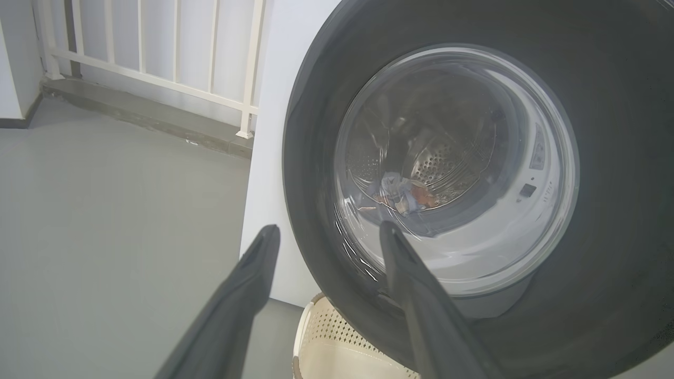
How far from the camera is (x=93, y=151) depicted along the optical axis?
3.198ft

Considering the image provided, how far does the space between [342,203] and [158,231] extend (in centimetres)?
58.1

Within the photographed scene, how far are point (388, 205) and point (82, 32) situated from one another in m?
1.558

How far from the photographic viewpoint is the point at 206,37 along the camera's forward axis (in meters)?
1.045

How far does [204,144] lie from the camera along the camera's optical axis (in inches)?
47.66

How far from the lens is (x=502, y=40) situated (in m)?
0.325

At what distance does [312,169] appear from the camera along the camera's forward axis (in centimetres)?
42.6

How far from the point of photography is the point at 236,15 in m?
1.002

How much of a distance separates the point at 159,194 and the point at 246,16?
0.760 meters

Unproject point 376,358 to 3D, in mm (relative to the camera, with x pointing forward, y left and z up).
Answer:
(563, -89, -387)

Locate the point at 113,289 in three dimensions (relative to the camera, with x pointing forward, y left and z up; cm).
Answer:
(53.5, 48.2, -22.8)

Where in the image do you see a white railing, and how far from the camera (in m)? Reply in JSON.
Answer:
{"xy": [176, 52], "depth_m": 1.078}

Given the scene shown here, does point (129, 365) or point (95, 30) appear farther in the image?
point (95, 30)

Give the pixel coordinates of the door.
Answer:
(605, 158)

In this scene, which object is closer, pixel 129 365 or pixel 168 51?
pixel 129 365

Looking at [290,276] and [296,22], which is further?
[290,276]

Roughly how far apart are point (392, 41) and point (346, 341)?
0.590 metres

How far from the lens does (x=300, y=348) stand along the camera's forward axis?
1.394 ft

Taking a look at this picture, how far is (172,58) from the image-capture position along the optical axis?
109.9cm
